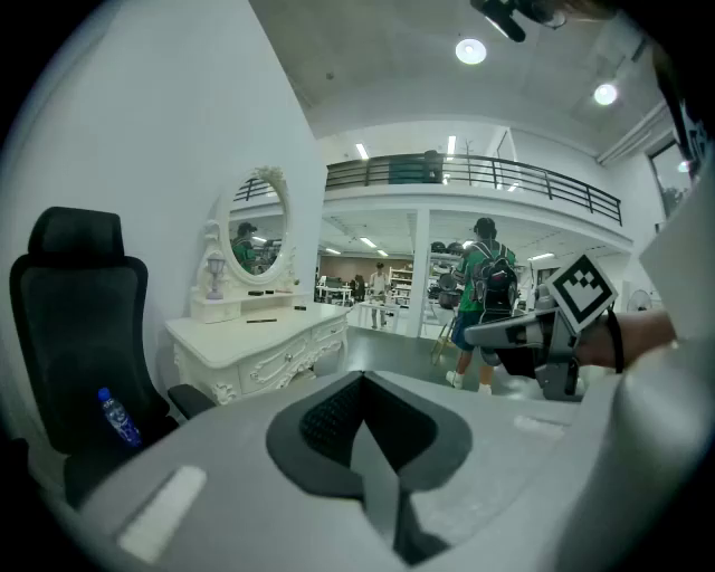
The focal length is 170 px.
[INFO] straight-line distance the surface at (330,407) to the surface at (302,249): 4 feet
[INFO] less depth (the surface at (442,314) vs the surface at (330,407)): The surface at (330,407)
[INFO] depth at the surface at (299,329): 2 feet
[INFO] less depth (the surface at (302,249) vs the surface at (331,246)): The surface at (302,249)
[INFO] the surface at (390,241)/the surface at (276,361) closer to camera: The surface at (276,361)
